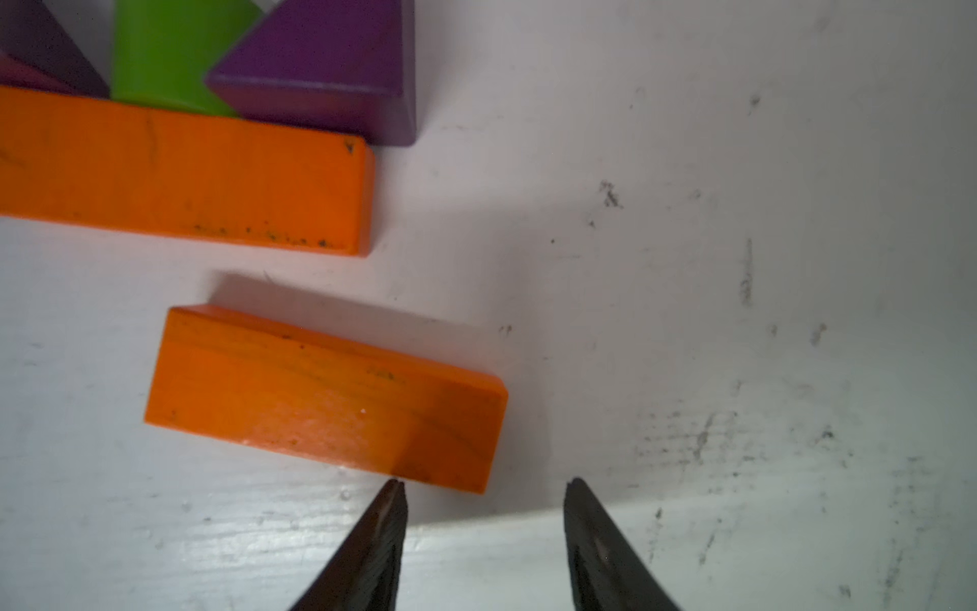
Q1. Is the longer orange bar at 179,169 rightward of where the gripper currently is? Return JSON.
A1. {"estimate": false}

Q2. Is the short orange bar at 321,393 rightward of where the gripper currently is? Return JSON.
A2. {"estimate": false}

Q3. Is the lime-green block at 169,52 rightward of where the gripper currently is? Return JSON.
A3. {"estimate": false}

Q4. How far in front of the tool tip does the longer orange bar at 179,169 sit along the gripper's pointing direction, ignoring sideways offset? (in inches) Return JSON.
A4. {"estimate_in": 1.0}

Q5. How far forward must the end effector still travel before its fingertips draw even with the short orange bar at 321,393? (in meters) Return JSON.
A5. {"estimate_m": 0.006}

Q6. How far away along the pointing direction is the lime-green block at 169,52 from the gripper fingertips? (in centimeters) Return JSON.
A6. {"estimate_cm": 3.6}

